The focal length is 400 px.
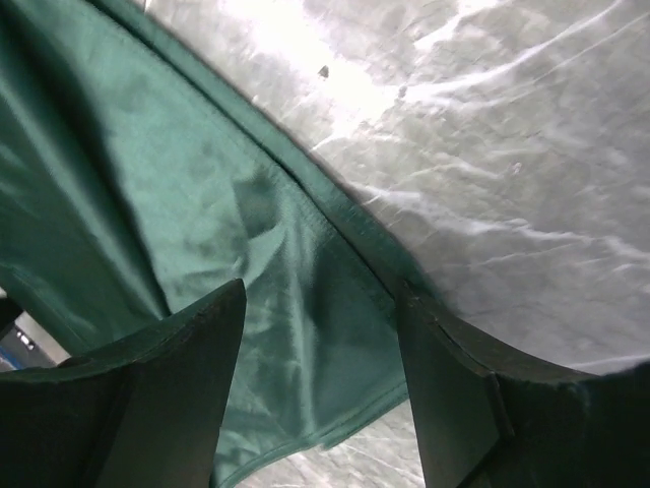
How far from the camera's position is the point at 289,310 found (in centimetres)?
17.6

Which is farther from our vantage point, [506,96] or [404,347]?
[404,347]

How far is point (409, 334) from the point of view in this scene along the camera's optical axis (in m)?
0.122

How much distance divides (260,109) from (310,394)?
0.135 metres

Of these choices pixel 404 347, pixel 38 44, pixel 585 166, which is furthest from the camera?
pixel 38 44

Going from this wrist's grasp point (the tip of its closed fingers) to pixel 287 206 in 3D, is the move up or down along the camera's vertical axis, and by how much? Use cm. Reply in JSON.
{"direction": "up", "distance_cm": 3.2}

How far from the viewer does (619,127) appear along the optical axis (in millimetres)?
100

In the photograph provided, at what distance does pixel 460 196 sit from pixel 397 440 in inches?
5.10

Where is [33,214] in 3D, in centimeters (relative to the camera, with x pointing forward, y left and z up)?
(21.9, 16.7, 1.5)

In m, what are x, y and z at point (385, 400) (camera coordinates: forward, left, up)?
(0.181, -0.024, -0.072)

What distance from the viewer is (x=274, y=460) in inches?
9.73

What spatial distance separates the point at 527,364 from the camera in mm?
74

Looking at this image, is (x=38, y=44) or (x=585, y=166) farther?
(x=38, y=44)

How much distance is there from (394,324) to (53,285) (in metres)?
0.218

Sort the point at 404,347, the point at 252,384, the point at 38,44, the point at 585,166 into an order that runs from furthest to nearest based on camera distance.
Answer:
the point at 252,384 > the point at 38,44 > the point at 404,347 > the point at 585,166

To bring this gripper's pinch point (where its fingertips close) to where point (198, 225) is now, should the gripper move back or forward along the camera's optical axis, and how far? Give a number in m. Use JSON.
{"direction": "forward", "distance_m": 0.028}

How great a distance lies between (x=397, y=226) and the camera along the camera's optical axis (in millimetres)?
140

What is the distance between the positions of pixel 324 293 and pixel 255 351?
61 millimetres

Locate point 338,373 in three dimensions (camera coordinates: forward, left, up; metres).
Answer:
(0.181, -0.003, -0.060)

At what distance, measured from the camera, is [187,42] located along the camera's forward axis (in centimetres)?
14.3

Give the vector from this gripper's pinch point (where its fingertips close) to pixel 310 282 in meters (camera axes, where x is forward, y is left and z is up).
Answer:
(0.014, 0.004, 0.002)

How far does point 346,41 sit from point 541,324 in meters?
0.111

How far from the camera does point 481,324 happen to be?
0.143 meters

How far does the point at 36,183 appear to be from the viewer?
204 mm

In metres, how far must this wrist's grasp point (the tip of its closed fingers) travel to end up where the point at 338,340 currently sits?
0.033

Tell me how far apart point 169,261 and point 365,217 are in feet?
0.361

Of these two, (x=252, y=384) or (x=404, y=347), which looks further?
(x=252, y=384)
